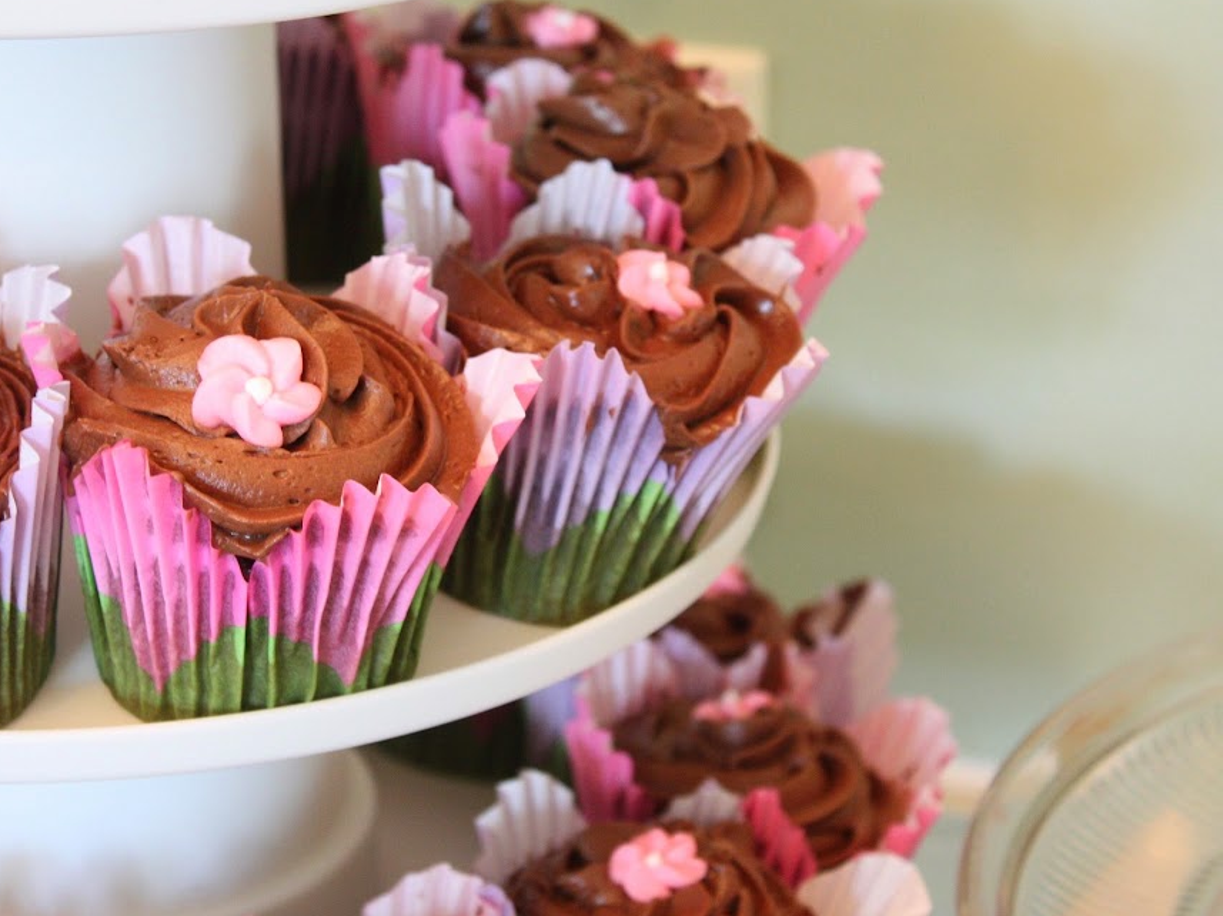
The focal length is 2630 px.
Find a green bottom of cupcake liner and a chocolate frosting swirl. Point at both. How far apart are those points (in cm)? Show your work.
Green bottom of cupcake liner: at (243, 661), depth: about 42.6 cm
Chocolate frosting swirl: at (316, 453), depth: about 41.2 cm
Difference in the image plane: about 3.6 cm
Depth difference = 42.6 - 41.2 = 1.4 cm
Total distance = sqrt(difference in the image plane^2 + depth difference^2) = sqrt(3.6^2 + 1.4^2) = 3.9 cm
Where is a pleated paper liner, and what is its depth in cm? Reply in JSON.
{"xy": [314, 570], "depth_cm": 41.5}
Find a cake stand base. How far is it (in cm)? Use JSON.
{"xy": [103, 856], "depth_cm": 47.5}
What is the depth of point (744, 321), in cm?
47.4
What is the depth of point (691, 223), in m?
0.522
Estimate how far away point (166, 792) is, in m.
0.475
